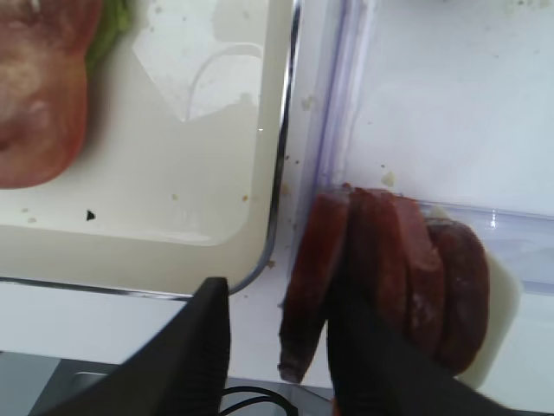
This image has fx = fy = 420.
how far away is the spot at pixel (253, 252) from the camera in this shot
a. 108 mm
b. 464 mm
c. 285 mm
d. 175 mm
d
depth check: the spot at pixel (27, 102) vs the spot at pixel (192, 67), which is farther
a. the spot at pixel (27, 102)
b. the spot at pixel (192, 67)
b
Is the spot at pixel (245, 97) at a shallower depth than the spot at pixel (309, 355)?
a. No
b. Yes
a
Measure how far the spot at pixel (309, 355) and the spot at pixel (35, 334) are from each other.
a. 350 mm
b. 84 mm
c. 171 mm
c
is the spot at pixel (35, 334) closer than 300 mm to the camera
a. Yes
b. No
a
Where along the depth axis is the spot at pixel (409, 369), counting from the camera?
a. 73 mm
b. 441 mm
c. 133 mm
d. 242 mm
a
Distance from the spot at pixel (245, 97) to the spot at pixel (409, 369)?
a. 53 mm
b. 230 mm
c. 25 mm
d. 110 mm
d
